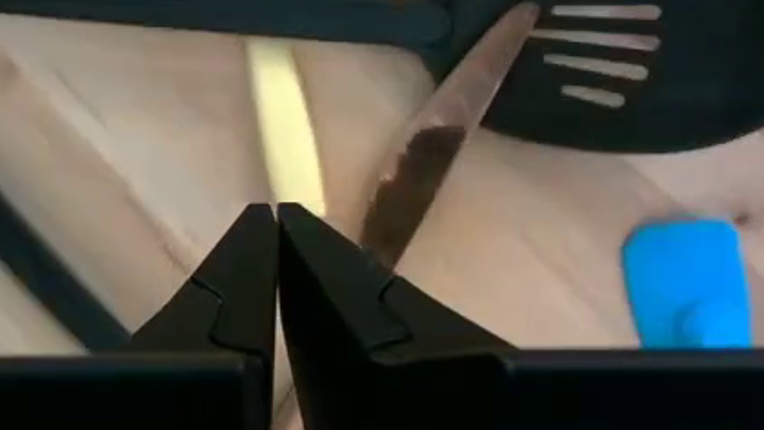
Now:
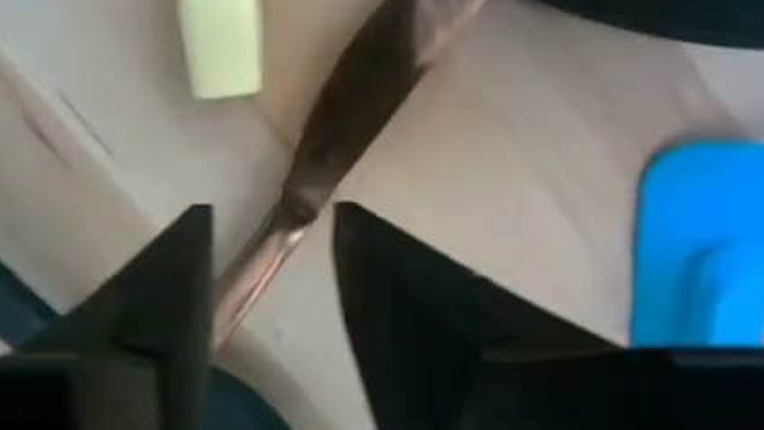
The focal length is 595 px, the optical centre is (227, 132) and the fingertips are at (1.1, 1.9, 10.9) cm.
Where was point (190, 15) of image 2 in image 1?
[273, 164]
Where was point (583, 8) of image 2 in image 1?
[543, 137]
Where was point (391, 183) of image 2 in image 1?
[434, 270]
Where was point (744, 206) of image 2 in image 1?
[704, 270]
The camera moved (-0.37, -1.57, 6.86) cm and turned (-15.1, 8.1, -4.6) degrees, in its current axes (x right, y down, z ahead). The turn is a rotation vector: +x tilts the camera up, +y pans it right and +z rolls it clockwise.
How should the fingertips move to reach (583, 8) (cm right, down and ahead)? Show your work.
Same point in image 1: (543, 137)
Lens distortion: small
Without the rotation = (543, 137) rotated by (15.1, -8.1, 4.6) degrees = (453, 3)
Disparity in x = 453 - 583 = -130 px
Pixels from centre = 453 - 227 = 226 px
Depth = (focal length × move right - pixels from centre × move ahead) / disparity = (595 × (-0.37) - 226 × 6.86) / (-130) = (-220.15 - 1550.36) / (-130) = -1770.51 / (-130) = 13.6 cm
Right of the camera = (x - centre x) × depth / focal length = (583 - 227) × 13.6 / 595 = 8.1 cm
Down from the camera = (y - centre y) × depth / focal length = (8 - 132) × 13.6 / 595 = -2.8 cm
Offset = (right, down, depth) - fingertips = (8.1, -2.8, 13.6) - (1.1, 1.9, 10.9) = (7.0, -4.7, 2.7) cm
Between the fingers? no
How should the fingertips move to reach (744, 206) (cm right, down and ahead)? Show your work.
Same point in image 1: (704, 270)
Lens distortion: small
Without the rotation = (704, 270) rotated by (15.1, -8.1, 4.6) degrees = (563, 136)
Disparity in x = 563 - 744 = -181 px
Pixels from centre = 563 - 227 = 336 px
Depth = (focal length × move right - pixels from centre × move ahead) / disparity = (595 × (-0.37) - 336 × 6.86) / (-181) = (-220.15 - 2304.96) / (-181) = -2525.11 / (-181) = 14.0 cm
Right of the camera ≈ 12.4 cm
Down from the camera ≈ 1.8 cm
Offset = (right, down, depth) - fingertips = (12.4, 1.8, 14.0) - (1.1, 1.9, 10.9) = (11.3, -0.1, 3.1) cm
Between the fingers? no
